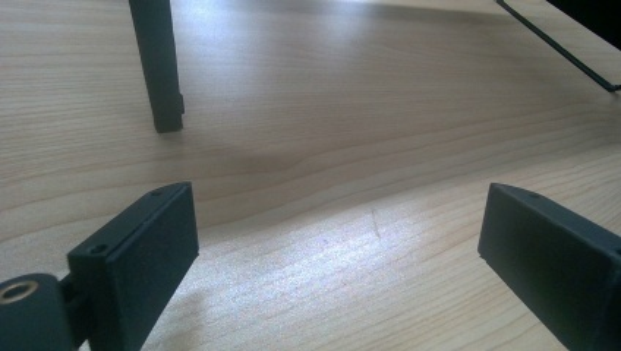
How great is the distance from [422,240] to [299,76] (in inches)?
4.88

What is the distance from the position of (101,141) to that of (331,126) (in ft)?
0.372

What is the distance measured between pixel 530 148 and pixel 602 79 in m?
0.182

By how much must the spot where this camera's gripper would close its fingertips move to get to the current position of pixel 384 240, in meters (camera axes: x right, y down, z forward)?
(0.024, 0.022, 0.029)

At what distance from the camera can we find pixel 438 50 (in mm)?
272

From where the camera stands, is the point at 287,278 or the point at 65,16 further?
the point at 65,16

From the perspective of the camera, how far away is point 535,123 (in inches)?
9.28

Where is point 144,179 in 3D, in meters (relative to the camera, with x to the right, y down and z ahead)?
(-0.071, 0.001, 0.135)

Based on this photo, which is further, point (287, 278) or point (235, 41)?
point (235, 41)

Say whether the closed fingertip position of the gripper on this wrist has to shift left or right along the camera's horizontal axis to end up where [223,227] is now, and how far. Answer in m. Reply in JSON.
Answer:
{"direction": "left", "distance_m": 0.045}

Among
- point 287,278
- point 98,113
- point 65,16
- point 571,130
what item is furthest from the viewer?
point 571,130

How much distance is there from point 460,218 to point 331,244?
0.238ft

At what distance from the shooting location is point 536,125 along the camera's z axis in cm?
23.5

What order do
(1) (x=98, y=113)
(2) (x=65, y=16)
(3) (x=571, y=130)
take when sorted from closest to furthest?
(1) (x=98, y=113) → (2) (x=65, y=16) → (3) (x=571, y=130)

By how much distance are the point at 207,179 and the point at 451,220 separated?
0.395 ft

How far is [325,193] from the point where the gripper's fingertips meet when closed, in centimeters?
3.8

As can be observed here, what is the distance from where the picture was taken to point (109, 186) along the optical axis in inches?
5.07

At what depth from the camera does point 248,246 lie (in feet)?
0.416

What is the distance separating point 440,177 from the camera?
6.94 inches

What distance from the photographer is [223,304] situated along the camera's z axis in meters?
0.112

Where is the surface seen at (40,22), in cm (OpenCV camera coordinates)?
(-15.3, -8.7, 17.9)

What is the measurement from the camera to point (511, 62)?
294 millimetres

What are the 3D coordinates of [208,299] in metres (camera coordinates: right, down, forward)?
(-0.036, 0.043, 0.112)

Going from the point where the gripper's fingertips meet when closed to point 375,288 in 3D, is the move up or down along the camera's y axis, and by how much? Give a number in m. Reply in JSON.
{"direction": "down", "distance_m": 0.038}

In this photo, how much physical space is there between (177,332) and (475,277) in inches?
4.88

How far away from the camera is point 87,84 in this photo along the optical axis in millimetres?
159

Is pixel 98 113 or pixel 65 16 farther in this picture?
pixel 65 16
